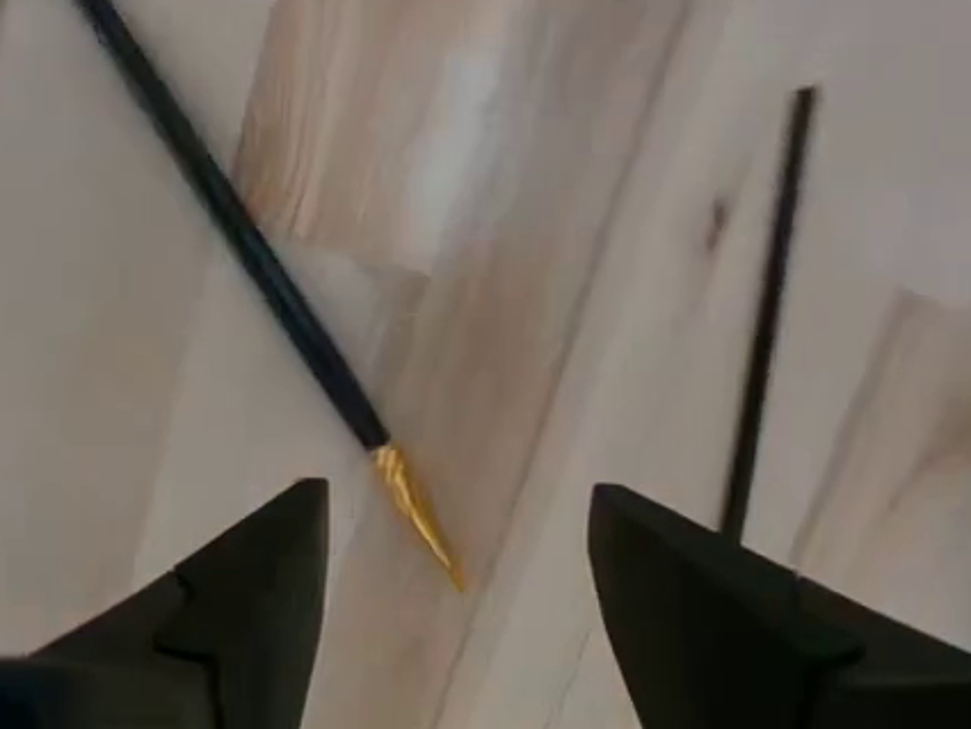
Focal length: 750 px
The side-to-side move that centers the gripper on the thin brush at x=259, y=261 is 4 centimetres to the left.
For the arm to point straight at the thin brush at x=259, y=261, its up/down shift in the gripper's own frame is 3 centimetres up.
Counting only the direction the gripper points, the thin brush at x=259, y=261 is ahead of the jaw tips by 5 centimetres.
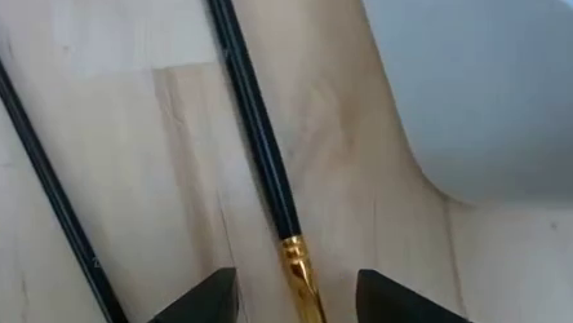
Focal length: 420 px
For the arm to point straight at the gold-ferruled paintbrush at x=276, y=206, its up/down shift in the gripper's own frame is 2 centimetres up.
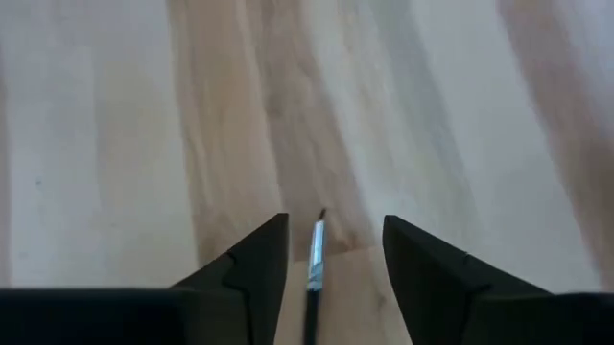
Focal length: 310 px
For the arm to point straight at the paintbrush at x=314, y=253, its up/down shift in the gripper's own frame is 3 centimetres down.
